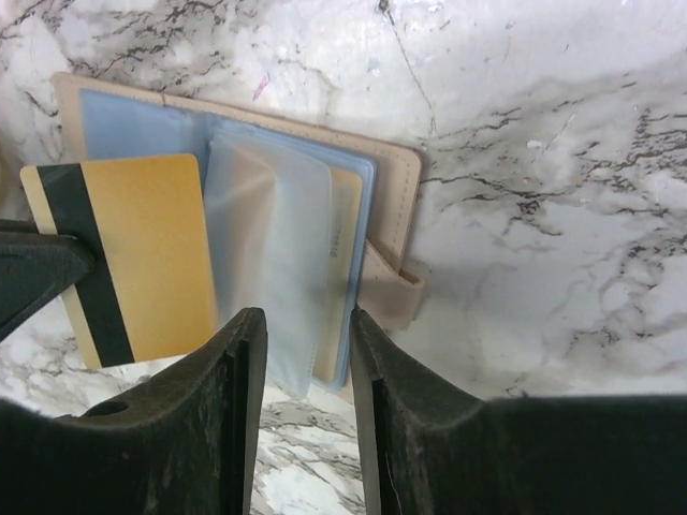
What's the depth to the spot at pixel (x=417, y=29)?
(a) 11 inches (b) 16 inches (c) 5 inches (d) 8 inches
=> c
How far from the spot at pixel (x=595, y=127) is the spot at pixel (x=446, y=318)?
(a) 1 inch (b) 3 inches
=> b
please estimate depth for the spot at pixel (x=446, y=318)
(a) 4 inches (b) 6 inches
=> b
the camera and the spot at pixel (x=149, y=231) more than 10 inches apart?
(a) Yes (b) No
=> b
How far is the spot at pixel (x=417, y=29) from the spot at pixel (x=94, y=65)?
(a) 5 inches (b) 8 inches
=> a
